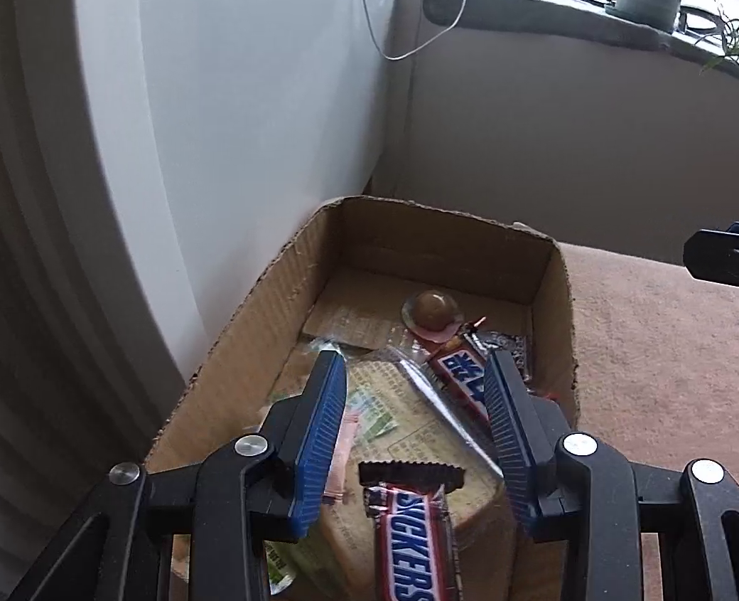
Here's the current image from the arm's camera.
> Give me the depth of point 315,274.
11.9 in
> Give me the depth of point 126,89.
5.3 in
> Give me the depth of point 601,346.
11.4 in
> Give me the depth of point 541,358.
10.2 in
